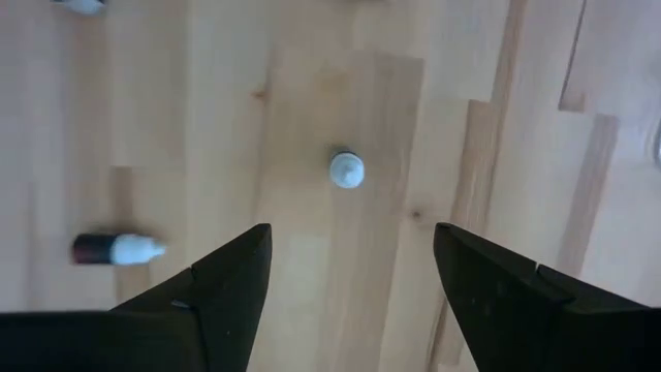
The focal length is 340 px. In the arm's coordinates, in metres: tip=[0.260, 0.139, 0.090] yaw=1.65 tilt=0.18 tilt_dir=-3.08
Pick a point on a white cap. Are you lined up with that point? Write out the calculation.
White cap: pixel (347, 166)
Spot straight below the gripper: (345, 184)
Offset right in the picture: about -0.002 m
Offset up in the picture: about 0.016 m
Picture right, in the arm's axes = (cos(yaw), sin(yaw)) = (cos(1.65), sin(1.65)) = (-0.079, 0.997)
Picture up, in the arm's axes = (-sin(yaw), cos(yaw)) = (-0.997, -0.079)
Move = offset right * picture right + offset up * picture up = -0.002 * (-0.079, 0.997) + 0.016 * (-0.997, -0.079) = (-0.016, -0.003) m
Goal = tip + move = (0.260, 0.139) + (-0.016, -0.003) = (0.244, 0.136) m
Distance to move = sqrt((-0.016)^2 + (-0.003)^2) = 0.016 m
Lined up (within 0.02 m)? 0.016 < 0.02, so yes
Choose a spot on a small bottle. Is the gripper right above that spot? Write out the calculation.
Small bottle: pixel (125, 249)
Spot straight below the gripper: (345, 184)
Offset right in the picture: about -0.128 m
Offset up in the picture: about -0.035 m
Picture right, in the arm's axes = (cos(yaw), sin(yaw)) = (cos(1.65), sin(1.65)) = (-0.079, 0.997)
Picture up, in the arm's axes = (-sin(yaw), cos(yaw)) = (-0.997, -0.079)
Move = offset right * picture right + offset up * picture up = -0.128 * (-0.079, 0.997) + (-0.035) * (-0.997, -0.079) = (0.045, -0.125) m
Goal = tip + move = (0.260, 0.139) + (0.045, -0.125) = (0.305, 0.014) m
Distance to move = sqrt(0.045^2 + (-0.125)^2) = 0.133 m
Lined up (within 0.02 m)? 0.133 >= 0.02, so no
